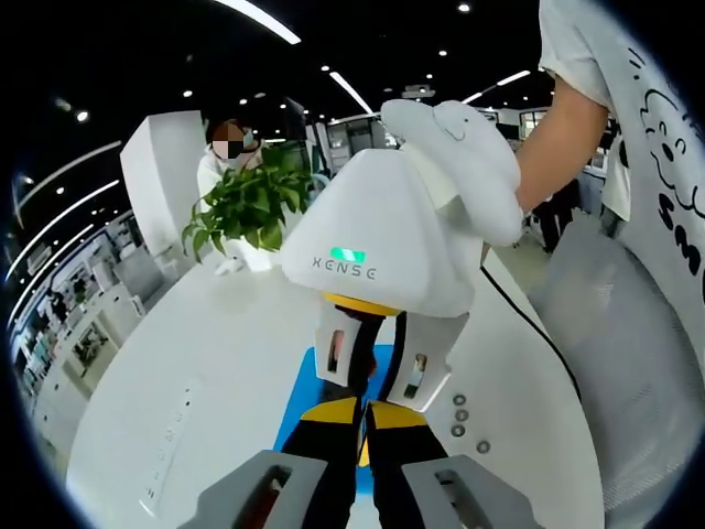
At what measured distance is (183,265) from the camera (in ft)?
5.487

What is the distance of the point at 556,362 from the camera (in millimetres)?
229

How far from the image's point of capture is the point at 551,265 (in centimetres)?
29.6

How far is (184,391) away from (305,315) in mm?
297

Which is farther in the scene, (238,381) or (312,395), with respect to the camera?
(238,381)

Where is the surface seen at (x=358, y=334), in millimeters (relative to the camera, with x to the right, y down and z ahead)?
(-4, 29, 131)

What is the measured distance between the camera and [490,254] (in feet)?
1.602

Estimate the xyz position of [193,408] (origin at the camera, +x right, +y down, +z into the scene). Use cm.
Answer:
(-29.3, 21.2, 27.2)

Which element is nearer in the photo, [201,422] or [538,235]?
[201,422]

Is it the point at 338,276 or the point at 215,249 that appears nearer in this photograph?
the point at 338,276

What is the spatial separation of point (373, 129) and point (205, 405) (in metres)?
5.920

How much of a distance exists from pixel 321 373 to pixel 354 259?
106mm

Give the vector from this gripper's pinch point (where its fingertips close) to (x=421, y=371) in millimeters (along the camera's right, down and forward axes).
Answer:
(29, -9, 7)

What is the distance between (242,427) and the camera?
0.248 metres

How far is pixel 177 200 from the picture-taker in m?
1.941

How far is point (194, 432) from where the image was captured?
0.233 meters

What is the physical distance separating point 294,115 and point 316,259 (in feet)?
6.503

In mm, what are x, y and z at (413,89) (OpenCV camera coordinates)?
(1055, -4205, 3621)

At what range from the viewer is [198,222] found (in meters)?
0.496

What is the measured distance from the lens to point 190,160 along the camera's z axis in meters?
2.014

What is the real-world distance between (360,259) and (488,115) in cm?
665.7

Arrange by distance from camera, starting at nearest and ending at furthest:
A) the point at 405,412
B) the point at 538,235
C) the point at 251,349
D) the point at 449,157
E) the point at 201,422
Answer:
the point at 449,157 → the point at 405,412 → the point at 201,422 → the point at 251,349 → the point at 538,235

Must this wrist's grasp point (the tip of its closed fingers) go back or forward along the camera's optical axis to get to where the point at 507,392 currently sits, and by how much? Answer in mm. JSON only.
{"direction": "forward", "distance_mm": 109}

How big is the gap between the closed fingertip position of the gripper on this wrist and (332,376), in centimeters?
3.5

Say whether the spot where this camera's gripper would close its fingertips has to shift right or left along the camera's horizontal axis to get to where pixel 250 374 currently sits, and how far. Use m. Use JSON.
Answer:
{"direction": "left", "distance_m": 0.192}

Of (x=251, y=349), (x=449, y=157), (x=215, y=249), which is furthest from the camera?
(x=215, y=249)

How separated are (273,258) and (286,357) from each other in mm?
379
